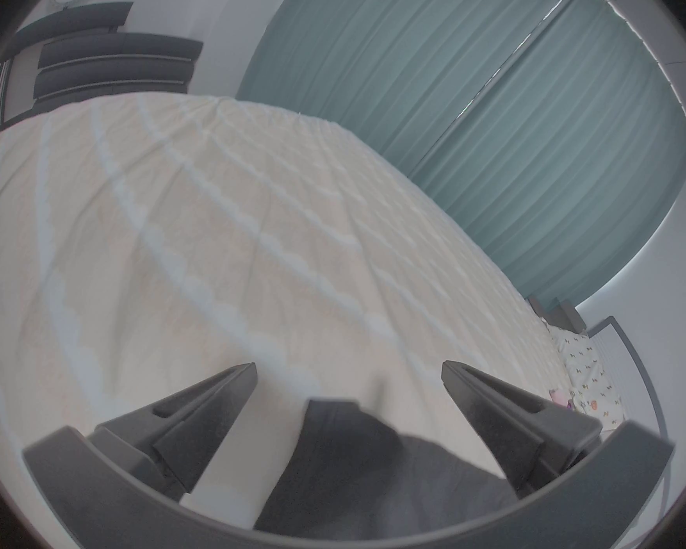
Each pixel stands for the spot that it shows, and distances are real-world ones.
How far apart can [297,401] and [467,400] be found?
0.277ft

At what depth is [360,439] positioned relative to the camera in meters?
0.098

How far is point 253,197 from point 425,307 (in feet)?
0.748

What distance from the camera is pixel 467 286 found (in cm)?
38.8

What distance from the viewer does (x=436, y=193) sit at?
1148 millimetres

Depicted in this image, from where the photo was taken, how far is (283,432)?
8.6 cm

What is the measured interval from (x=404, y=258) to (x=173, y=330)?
0.272 meters

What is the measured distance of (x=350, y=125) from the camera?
1141 mm

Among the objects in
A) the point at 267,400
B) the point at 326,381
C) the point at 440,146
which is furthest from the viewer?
the point at 440,146

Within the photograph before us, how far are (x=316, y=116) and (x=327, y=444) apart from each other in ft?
5.375

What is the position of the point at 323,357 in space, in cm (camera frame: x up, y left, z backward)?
(-5.3, 1.2, -12.6)

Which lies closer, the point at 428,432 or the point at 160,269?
the point at 160,269

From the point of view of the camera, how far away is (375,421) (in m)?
0.113

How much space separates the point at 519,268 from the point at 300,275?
5.243 feet

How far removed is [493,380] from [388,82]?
149.1 centimetres

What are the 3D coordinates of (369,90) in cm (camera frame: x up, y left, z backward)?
(114.9, -16.2, -98.1)

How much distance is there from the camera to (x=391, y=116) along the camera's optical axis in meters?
1.018

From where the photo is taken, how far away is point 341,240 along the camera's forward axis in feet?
0.719

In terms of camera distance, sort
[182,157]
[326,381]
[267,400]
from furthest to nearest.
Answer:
[182,157] → [326,381] → [267,400]

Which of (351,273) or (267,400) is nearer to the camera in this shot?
(267,400)

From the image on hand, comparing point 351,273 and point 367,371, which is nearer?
point 367,371

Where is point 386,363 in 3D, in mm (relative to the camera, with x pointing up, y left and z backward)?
(-70, -34, -149)

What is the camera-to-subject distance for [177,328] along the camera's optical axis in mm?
87
